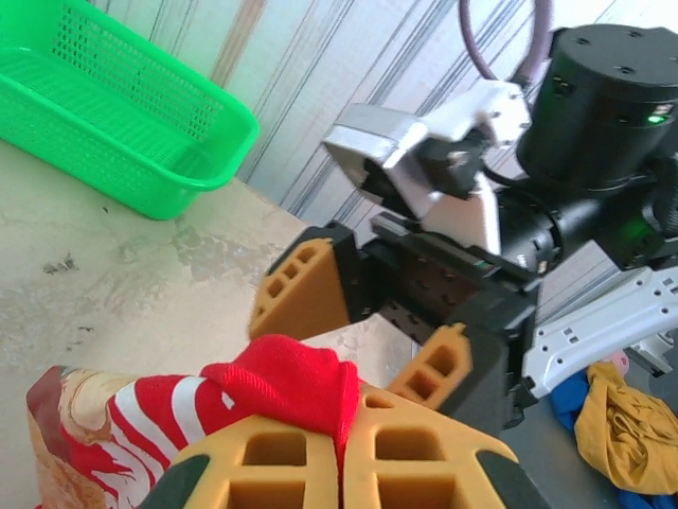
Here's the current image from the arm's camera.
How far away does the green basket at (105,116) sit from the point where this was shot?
about 0.586 m
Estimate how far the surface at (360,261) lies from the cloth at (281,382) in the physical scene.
about 0.157 m
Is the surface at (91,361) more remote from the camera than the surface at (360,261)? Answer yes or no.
yes
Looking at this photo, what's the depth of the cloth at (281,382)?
about 0.077 m
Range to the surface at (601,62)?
about 0.167 m
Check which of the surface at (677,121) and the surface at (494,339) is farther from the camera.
the surface at (677,121)
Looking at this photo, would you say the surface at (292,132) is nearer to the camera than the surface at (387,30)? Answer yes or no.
no
